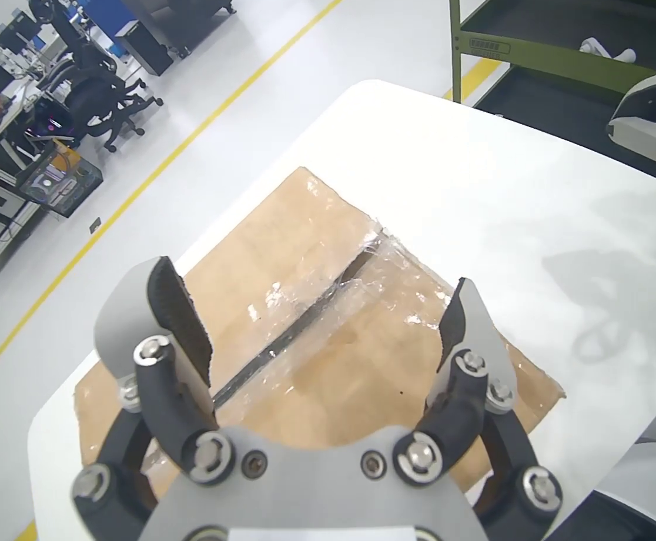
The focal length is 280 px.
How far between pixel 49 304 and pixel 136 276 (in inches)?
101.44

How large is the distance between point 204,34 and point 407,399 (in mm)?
3903

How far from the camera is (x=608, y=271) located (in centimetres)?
27.5

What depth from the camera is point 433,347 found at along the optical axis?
15.7 cm

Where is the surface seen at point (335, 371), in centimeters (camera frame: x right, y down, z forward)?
(0.4, 6.1, 17.0)

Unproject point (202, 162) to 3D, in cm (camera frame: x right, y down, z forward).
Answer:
(-81.7, -70.6, 177.6)

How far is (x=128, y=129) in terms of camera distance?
2.494 meters

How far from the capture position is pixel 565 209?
1.025 feet

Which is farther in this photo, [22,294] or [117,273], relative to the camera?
[22,294]

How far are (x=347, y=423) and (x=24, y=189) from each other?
3.135 m

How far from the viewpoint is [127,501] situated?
62mm

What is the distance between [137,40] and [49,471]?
363.3cm

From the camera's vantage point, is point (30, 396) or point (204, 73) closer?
point (30, 396)

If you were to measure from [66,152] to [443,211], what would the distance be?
116.88 inches

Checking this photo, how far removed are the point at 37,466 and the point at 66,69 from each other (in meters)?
2.995

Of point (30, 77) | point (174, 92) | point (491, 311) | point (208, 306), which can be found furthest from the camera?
point (30, 77)

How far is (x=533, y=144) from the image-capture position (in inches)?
13.93

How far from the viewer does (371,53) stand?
157.1 centimetres

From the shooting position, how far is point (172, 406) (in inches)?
2.71

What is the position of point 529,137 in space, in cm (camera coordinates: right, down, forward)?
(26.4, -17.4, 36.0)

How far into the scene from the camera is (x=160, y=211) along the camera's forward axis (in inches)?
68.10

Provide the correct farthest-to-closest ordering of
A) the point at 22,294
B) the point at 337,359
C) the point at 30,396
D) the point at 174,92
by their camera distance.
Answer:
the point at 174,92
the point at 22,294
the point at 30,396
the point at 337,359

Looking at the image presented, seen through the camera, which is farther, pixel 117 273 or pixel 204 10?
pixel 204 10
